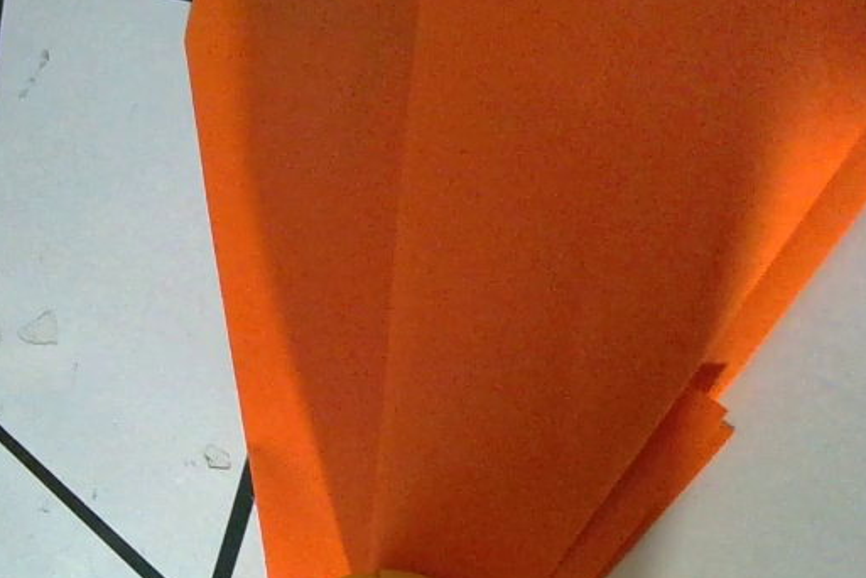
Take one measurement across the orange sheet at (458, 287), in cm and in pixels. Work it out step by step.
Actual size ≈ 7.6 cm
Endpoints: (223, 287), (801, 287)
Size in the image = 801 - 223 = 578 px
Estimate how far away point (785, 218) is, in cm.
6.1
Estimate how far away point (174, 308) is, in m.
0.116
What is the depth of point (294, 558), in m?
0.103
